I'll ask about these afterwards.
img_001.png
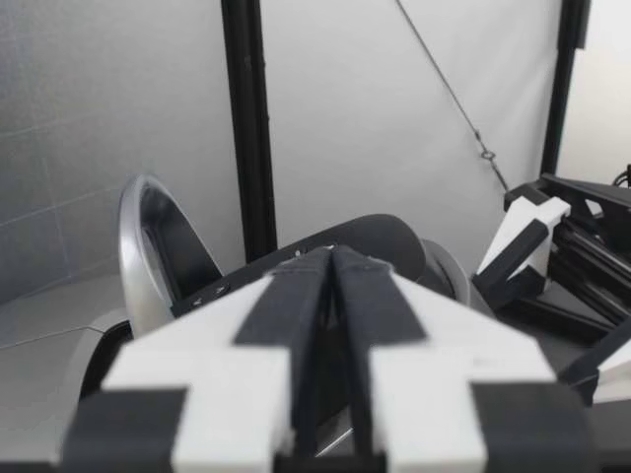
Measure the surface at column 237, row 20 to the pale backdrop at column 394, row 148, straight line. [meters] 0.220
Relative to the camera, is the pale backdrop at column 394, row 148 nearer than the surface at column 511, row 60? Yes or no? yes
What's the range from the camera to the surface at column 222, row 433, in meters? 0.054
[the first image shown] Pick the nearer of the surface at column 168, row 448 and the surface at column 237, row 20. surface at column 168, row 448
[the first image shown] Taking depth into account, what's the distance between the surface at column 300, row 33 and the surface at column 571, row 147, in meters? 0.518
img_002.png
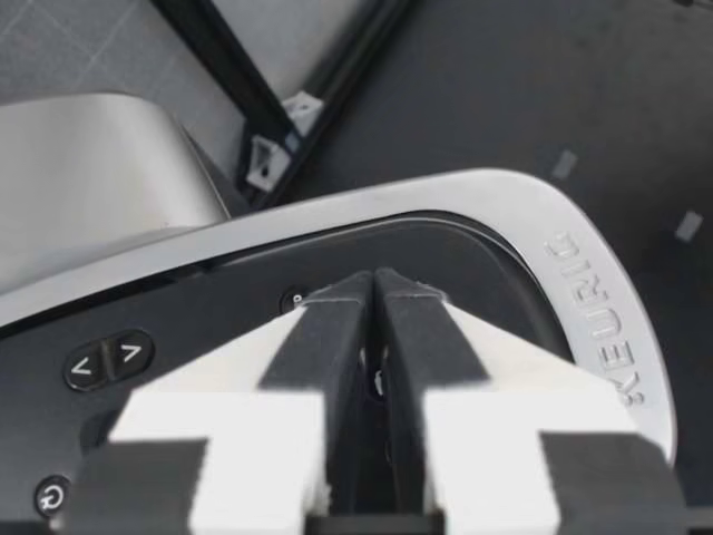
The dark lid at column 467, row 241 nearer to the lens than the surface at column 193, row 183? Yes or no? yes
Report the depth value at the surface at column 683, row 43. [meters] 0.456
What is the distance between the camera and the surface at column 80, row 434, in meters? 0.156
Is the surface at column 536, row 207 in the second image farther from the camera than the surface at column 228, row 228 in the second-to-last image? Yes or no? no
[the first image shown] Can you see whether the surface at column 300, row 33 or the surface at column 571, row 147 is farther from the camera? surface at column 571, row 147
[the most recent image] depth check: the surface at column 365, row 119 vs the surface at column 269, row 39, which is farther surface at column 365, row 119
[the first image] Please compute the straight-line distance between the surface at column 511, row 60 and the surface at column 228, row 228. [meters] 0.404
